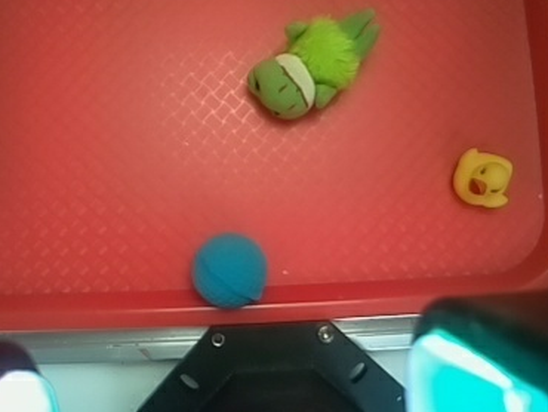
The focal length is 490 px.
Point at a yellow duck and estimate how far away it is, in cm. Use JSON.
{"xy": [482, 178], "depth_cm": 27.5}
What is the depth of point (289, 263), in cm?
28.1
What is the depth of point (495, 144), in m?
0.289
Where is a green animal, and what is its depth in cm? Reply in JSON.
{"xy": [313, 67], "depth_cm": 26.7}
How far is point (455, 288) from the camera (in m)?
0.275
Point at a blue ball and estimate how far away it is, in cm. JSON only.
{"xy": [231, 268], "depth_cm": 25.5}
